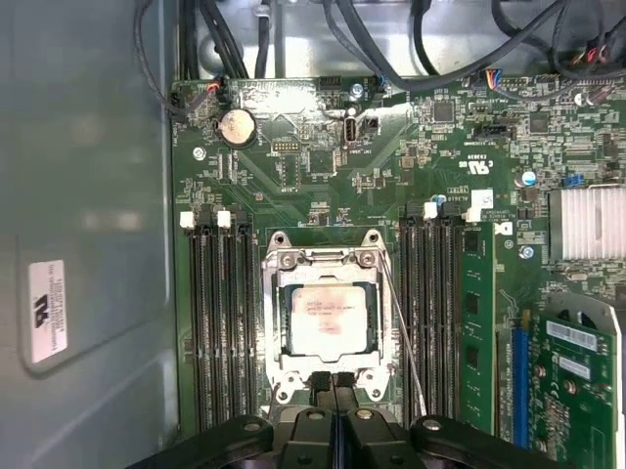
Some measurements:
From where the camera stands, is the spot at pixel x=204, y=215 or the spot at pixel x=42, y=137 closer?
the spot at pixel x=42, y=137

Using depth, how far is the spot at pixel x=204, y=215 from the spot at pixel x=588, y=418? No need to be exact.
21 cm

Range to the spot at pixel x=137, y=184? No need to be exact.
19 cm

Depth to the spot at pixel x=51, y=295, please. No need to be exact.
12 cm

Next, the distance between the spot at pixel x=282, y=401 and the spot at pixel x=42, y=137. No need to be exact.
18 cm

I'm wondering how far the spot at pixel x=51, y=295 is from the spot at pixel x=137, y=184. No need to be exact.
8 cm

